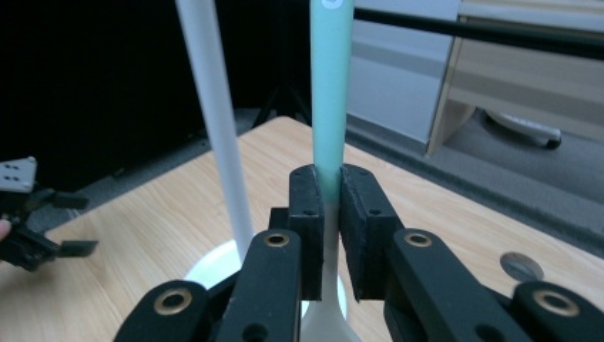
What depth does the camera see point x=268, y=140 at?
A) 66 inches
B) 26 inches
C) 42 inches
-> B
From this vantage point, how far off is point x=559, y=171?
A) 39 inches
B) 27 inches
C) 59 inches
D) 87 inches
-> C
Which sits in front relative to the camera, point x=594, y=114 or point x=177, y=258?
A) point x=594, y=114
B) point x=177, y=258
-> B
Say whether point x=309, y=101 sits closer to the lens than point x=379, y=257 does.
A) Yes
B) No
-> B
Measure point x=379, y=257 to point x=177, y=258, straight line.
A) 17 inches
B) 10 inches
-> A
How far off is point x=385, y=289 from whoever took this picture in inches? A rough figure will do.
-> 3 inches
